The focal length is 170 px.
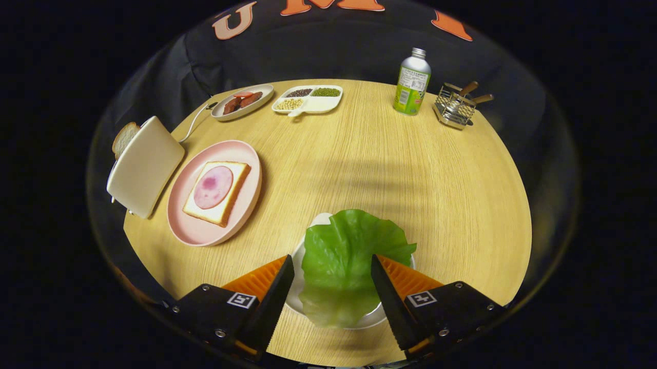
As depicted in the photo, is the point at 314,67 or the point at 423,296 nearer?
the point at 423,296

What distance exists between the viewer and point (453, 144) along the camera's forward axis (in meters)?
0.278

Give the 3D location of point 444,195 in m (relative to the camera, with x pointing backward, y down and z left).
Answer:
(-0.227, 0.006, -0.175)

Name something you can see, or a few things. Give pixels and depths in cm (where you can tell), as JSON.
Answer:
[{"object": "small white tray", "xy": [301, 300]}, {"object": "green-labelled bottle", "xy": [412, 81], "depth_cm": 23.2}, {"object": "bread slice", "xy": [123, 137]}, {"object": "white toaster", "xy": [145, 166]}, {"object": "wire utensil rack", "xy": [455, 106]}, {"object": "round wooden table", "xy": [410, 169], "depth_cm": 25.3}]

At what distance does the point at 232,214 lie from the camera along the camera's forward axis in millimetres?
214

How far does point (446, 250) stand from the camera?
0.183 metres

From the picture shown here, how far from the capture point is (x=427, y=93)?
1.331 feet

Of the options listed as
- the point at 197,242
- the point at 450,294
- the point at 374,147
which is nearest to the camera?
the point at 450,294

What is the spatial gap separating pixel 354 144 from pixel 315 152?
2.76 inches

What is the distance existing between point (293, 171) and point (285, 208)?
72 mm

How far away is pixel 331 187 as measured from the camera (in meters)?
0.244

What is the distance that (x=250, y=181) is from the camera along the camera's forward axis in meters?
0.243

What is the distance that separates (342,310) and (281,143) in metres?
0.311

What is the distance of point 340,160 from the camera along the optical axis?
26.8 cm

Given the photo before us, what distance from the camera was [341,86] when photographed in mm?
417

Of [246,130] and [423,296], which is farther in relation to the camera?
[246,130]

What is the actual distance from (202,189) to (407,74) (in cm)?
43.5

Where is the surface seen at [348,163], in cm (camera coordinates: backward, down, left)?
(-26.4, -5.1, -2.4)
